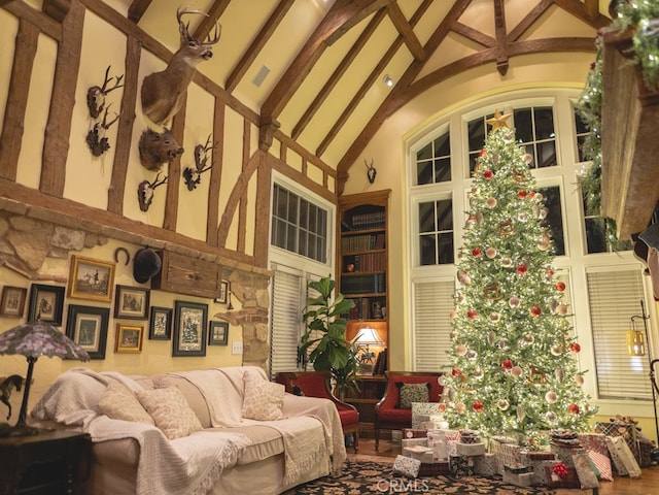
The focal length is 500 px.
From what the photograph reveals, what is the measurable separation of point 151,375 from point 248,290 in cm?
163

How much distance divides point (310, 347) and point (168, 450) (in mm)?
3977

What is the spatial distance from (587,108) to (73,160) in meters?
3.51

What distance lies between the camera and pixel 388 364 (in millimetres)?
7129

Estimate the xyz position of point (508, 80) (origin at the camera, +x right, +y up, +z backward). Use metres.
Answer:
(2.60, 2.42, -7.27)

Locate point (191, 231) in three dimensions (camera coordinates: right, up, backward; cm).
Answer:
(-138, 16, -498)

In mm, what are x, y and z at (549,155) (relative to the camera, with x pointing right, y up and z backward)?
(3079, 1291, -7008)

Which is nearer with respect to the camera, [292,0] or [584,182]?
[584,182]

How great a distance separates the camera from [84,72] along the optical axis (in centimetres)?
395

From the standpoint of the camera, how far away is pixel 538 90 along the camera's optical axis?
716 centimetres

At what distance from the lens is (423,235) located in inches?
302

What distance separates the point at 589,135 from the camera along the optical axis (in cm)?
287

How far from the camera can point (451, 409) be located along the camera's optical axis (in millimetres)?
5297

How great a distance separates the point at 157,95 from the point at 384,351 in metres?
4.63

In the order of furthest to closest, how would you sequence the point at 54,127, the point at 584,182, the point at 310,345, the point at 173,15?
the point at 310,345 > the point at 173,15 > the point at 54,127 > the point at 584,182

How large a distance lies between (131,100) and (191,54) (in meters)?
0.66

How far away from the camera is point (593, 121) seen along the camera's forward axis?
2.60 metres

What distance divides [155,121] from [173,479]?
3076 mm

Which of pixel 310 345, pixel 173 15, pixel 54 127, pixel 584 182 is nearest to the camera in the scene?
pixel 584 182

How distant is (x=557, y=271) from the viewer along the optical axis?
6.57m

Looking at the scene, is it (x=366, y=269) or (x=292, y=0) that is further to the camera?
(x=366, y=269)

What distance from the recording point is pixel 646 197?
2258 millimetres

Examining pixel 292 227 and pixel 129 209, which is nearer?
pixel 129 209
